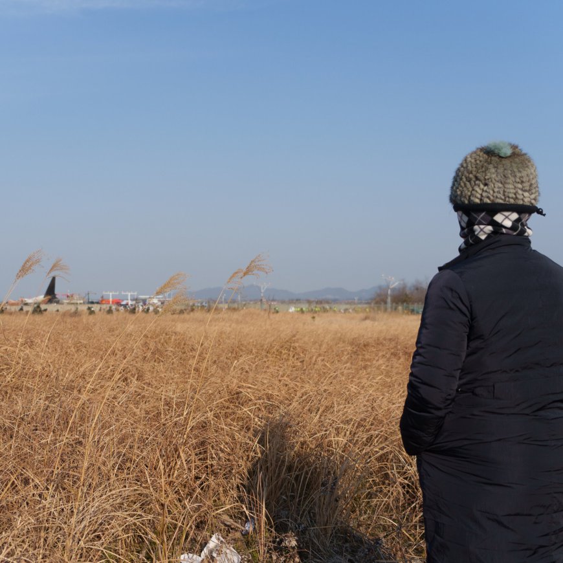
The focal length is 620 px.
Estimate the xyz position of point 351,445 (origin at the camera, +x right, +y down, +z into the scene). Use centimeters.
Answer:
(49, 116, 439)

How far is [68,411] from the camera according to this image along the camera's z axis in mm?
4270

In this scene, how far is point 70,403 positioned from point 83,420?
0.51ft

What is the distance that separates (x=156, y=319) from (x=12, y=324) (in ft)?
19.2

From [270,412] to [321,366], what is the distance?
9.27 ft

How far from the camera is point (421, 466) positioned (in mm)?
2070

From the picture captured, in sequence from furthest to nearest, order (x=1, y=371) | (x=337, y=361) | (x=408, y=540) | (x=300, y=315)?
1. (x=300, y=315)
2. (x=337, y=361)
3. (x=1, y=371)
4. (x=408, y=540)

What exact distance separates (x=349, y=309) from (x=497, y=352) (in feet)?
199

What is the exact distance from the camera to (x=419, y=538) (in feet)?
12.6

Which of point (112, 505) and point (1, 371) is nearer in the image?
point (112, 505)

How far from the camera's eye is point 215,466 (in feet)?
13.2

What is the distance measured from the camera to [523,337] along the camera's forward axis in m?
1.94

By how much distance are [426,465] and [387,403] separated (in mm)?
3414

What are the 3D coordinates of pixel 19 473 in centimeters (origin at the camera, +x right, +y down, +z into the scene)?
(-152, 112, 360)

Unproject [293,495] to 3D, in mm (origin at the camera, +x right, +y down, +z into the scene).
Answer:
(80, 1431, 4137)

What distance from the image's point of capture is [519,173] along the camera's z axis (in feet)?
6.81

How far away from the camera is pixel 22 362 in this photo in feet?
18.0

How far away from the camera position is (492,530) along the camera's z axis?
6.23 feet

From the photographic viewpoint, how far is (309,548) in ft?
11.6

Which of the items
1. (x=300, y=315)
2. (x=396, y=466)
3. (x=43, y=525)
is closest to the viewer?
(x=43, y=525)

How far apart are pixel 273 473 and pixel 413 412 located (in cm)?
233

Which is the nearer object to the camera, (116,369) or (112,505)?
(112,505)

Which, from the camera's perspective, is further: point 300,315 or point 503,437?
point 300,315
